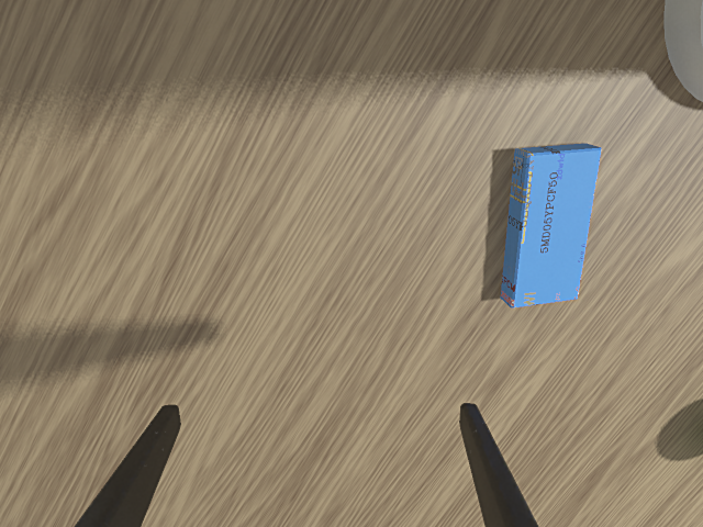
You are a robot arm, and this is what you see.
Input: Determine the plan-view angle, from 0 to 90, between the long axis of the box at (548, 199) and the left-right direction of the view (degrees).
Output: 89
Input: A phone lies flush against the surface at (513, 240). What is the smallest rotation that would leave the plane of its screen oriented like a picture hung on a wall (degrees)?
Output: 2
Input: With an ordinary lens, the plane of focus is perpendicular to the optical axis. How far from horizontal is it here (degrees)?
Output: 26
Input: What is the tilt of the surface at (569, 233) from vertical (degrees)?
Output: 90
